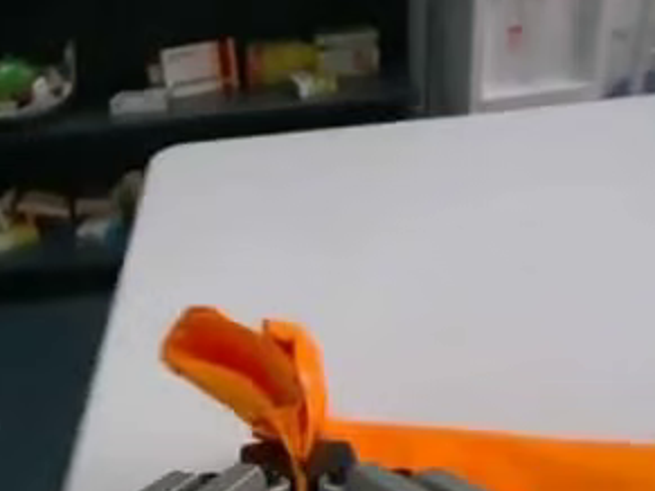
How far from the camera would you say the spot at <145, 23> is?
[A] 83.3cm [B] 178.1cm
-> B
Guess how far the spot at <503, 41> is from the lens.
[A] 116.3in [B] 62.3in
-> B
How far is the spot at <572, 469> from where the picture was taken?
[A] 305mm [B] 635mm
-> A
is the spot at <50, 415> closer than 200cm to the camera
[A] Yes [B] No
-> A
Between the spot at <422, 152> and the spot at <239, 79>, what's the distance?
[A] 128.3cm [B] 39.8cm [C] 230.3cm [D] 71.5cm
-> A
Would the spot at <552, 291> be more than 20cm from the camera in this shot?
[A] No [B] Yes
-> B
